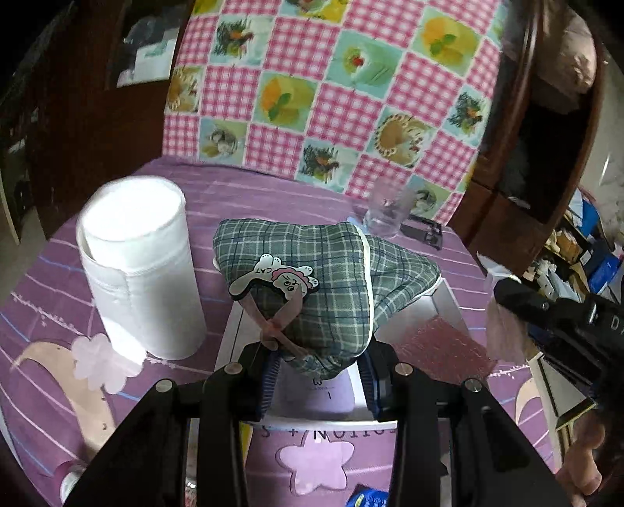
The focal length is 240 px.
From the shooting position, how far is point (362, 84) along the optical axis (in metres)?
0.348

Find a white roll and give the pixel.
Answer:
(144, 269)

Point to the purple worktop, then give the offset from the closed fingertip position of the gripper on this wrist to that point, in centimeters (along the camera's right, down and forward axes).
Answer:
(254,199), offset (-11.9, -15.2, 29.9)

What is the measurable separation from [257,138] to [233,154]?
0.245 ft

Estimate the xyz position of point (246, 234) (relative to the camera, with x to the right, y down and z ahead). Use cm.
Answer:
(-3.3, -1.2, 10.8)

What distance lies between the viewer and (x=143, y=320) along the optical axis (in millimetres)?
135

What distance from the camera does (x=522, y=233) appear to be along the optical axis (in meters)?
0.557

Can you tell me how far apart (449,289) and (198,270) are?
33.3 cm

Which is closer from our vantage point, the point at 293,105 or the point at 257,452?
the point at 257,452

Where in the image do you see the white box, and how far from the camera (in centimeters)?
(445, 300), 30.0 centimeters

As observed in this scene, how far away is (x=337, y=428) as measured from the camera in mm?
153

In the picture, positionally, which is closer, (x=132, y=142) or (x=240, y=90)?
(x=240, y=90)

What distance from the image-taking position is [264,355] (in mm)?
84

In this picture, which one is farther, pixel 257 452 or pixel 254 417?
pixel 257 452

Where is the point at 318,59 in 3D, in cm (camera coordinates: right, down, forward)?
(0.3, -37.0, 32.3)

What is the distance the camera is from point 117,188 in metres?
0.125

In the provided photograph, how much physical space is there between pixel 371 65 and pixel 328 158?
22.6cm

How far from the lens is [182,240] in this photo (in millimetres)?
132

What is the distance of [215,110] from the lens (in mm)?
409

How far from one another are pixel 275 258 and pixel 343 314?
0.123ft
